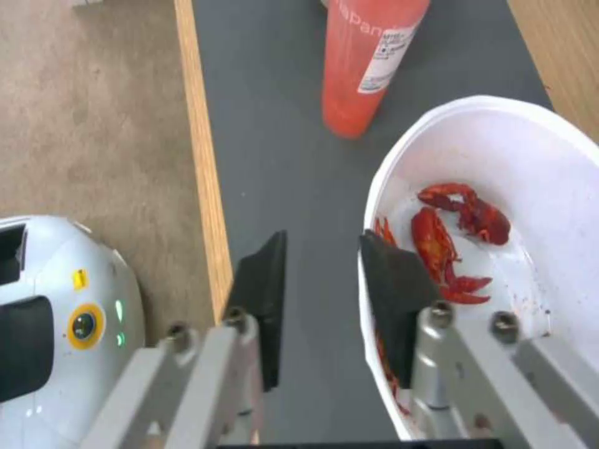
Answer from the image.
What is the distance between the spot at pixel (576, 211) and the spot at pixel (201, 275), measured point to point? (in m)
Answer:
The distance is about 1.023 m.
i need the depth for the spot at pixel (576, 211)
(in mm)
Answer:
260 mm, roughly.
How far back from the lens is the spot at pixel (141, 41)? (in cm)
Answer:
About 127.2 cm from the camera.
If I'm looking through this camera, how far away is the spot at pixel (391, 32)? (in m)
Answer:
Its depth is about 0.206 m.
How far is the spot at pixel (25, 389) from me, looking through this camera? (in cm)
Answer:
It's roughly 70.6 cm from the lens.
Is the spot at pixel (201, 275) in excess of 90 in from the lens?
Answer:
No.
